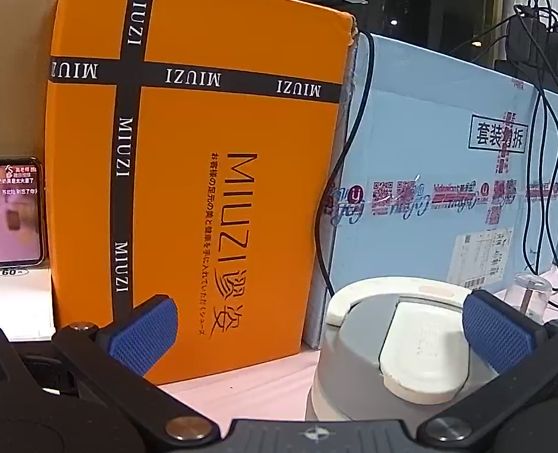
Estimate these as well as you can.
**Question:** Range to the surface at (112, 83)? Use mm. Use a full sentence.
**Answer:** The surface at (112, 83) lies at roughly 233 millimetres from the camera.

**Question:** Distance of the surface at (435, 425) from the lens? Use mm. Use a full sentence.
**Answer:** Relative to the camera, the surface at (435, 425) sits at a depth of 63 millimetres.

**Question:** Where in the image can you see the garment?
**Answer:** I can't find the garment in this picture.

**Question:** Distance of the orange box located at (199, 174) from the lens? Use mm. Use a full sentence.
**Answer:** In this image, the depth of the orange box located at (199, 174) is roughly 284 millimetres.

